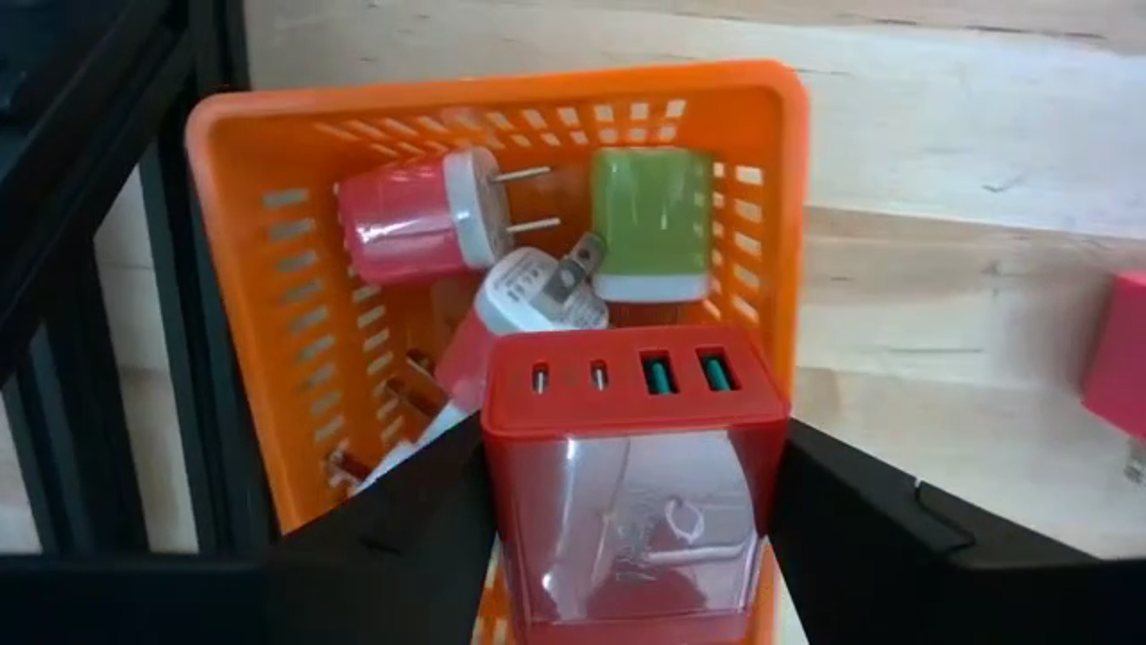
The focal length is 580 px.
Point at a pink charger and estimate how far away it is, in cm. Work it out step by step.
Pixel: (423, 212)
Edge pixels: (438, 157), (458, 272)
Size in pixels = sqrt((458 - 438)**2 + (272 - 157)**2) = 117 px
Physical size ~ 2.6 cm
Distance from the camera = focal length * physical size / size in pixels = 580 * 2.6 / 117 = 12.9 cm
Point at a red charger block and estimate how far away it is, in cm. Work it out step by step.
Pixel: (1112, 396)
Edge pixels: (1114, 285), (1114, 423)
Size in pixels = 423 - 285 = 138 px
Physical size ~ 3.7 cm
Distance from the camera = focal length * physical size / size in pixels = 580 * 3.7 / 138 = 15.6 cm
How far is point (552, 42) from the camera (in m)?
0.144
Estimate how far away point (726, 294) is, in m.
0.132
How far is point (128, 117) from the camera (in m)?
0.122
